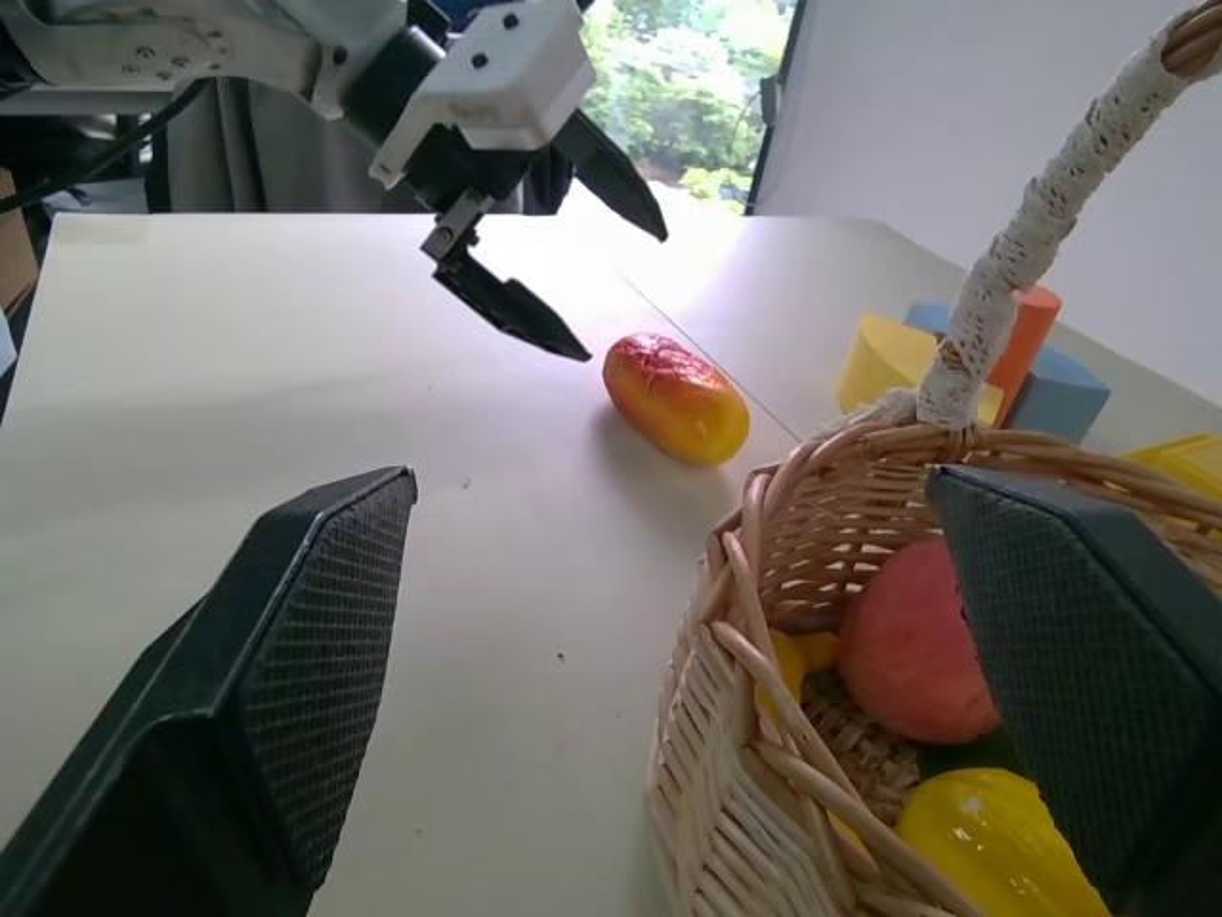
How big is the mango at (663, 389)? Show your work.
Physical size ≈ 9.1 cm
Edge pixels: (611, 350), (740, 446)
Size in pixels = √((740 - 611)² + (446 - 350)²) = 161 px
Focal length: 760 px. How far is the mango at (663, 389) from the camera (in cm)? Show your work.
Distance = focal length · physical size / size in pixels = 760 · 9.1 / 161 = 43.0 cm
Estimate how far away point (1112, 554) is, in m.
0.069
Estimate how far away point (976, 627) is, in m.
0.091
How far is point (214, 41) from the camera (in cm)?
27.9
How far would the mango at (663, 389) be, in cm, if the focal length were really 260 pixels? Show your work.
Distance = focal length · physical size / size in pixels = 260 · 9.1 / 161 = 14.7 cm
